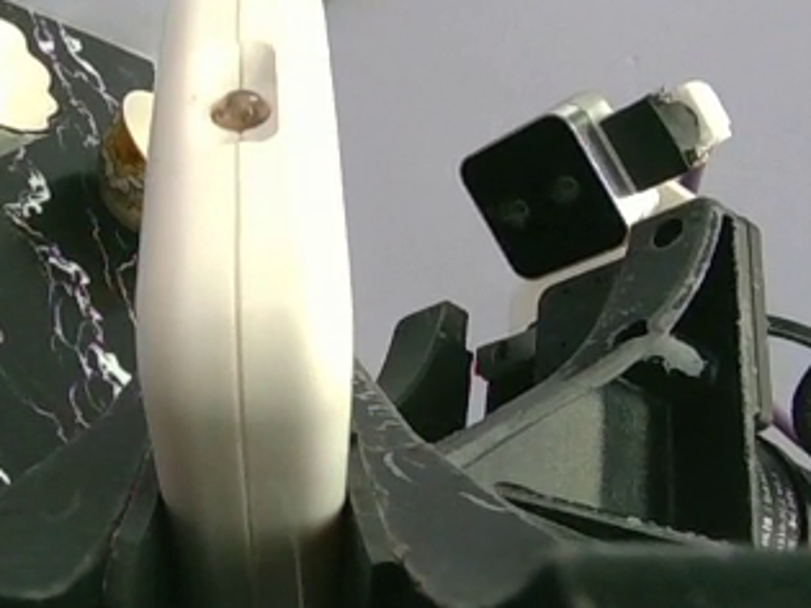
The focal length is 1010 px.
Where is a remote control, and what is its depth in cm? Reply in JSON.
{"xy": [243, 264], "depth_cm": 7.7}
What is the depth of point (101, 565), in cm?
7.3
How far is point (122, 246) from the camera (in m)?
0.708
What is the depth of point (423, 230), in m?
0.861
